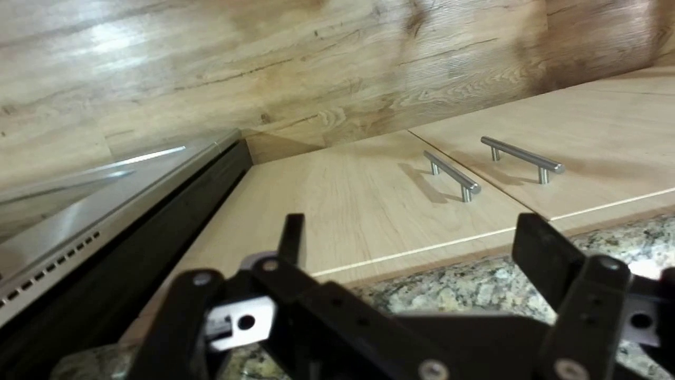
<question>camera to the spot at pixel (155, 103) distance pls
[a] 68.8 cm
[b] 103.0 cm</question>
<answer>b</answer>
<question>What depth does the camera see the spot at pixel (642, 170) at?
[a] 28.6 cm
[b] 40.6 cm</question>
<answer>b</answer>
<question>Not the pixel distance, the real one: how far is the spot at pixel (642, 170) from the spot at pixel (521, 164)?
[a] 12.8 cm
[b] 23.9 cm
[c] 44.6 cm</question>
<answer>a</answer>
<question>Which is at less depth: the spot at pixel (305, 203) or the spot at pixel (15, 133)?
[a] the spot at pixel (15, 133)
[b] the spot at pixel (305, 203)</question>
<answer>b</answer>
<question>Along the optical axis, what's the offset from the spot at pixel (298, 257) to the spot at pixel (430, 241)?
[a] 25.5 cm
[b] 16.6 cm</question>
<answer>a</answer>
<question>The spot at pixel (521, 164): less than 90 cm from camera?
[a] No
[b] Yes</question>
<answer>b</answer>
